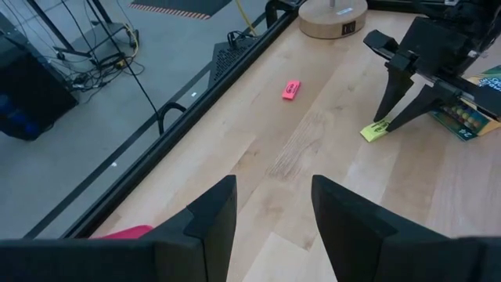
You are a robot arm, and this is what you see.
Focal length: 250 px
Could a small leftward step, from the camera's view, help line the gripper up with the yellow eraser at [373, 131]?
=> no
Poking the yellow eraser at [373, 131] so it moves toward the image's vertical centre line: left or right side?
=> right
